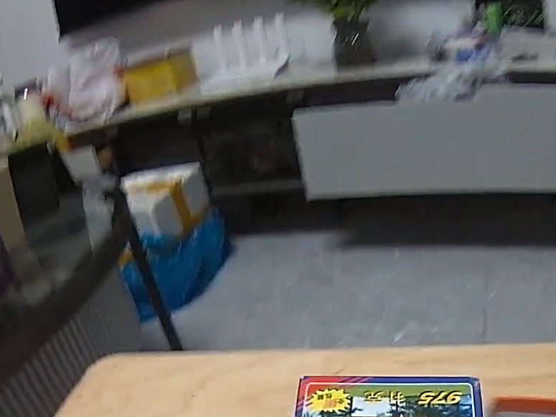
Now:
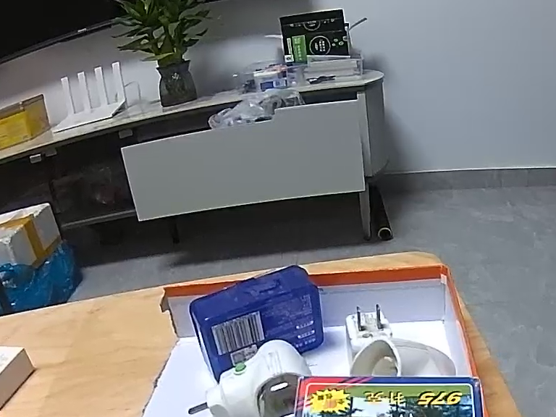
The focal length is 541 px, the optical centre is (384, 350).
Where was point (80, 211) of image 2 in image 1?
[233, 175]
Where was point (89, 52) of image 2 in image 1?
[245, 1]
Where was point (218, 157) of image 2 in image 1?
[409, 134]
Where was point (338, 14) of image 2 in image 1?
out of view
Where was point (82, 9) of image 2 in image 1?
out of view
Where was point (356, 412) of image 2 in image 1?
moved
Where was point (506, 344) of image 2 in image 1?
out of view
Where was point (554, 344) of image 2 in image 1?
out of view
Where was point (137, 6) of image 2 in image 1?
out of view
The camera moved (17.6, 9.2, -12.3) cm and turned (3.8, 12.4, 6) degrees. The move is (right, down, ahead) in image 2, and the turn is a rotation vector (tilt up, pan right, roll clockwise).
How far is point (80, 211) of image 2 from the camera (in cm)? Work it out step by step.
Same point in image 1: (233, 175)
Lens distortion: too large to triangulate
Depth by eye ≈ 139.6 cm
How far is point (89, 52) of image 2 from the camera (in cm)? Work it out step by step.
Same point in image 1: (245, 1)
Lens distortion: too large to triangulate
Depth by eye ≈ 135.3 cm
